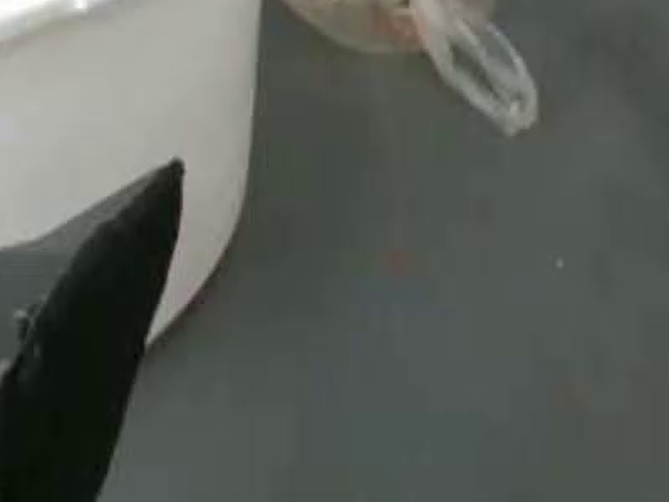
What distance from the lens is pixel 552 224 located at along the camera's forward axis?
26.4 centimetres

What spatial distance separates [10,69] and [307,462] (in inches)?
3.78

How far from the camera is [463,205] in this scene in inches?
10.76

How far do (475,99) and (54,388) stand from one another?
23.8cm

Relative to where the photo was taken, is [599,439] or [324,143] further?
[324,143]

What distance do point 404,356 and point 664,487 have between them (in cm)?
7.3

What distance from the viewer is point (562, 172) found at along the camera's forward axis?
11.21 inches

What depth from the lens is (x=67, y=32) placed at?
16.3cm

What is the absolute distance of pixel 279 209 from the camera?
278 mm

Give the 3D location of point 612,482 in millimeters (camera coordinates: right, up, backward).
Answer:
(68, -42, -195)

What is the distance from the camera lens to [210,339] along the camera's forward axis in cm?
23.8

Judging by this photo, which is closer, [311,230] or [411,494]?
[411,494]

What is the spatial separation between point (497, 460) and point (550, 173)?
0.352 feet

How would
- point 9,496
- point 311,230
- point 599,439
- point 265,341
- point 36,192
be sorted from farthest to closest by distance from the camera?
point 311,230 > point 265,341 > point 599,439 > point 36,192 > point 9,496

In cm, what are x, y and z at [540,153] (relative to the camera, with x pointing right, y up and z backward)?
(7.6, 2.7, -29.2)

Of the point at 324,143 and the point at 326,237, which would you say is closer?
the point at 326,237

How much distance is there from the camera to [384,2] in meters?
0.340

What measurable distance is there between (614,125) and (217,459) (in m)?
0.183

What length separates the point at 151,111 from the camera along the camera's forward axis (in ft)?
0.630

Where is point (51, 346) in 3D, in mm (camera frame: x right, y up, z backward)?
(-31, -8, -95)

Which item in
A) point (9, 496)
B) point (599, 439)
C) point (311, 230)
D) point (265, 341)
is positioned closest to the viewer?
point (9, 496)

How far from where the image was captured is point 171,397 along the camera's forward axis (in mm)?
224
